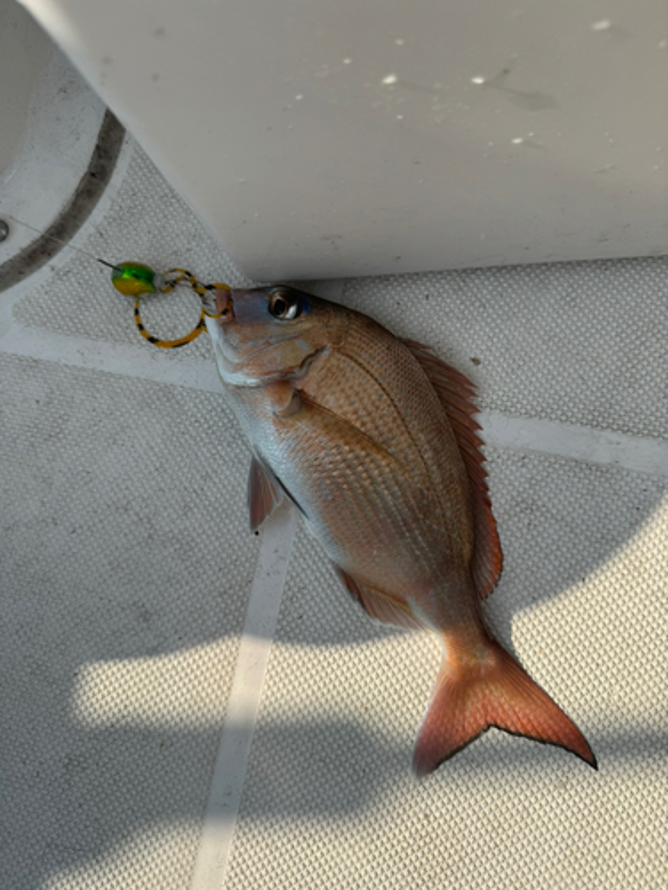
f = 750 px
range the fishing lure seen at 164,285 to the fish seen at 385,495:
17.4 centimetres
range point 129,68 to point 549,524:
29.0 centimetres
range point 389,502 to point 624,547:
13.1 centimetres
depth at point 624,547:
39.4 centimetres
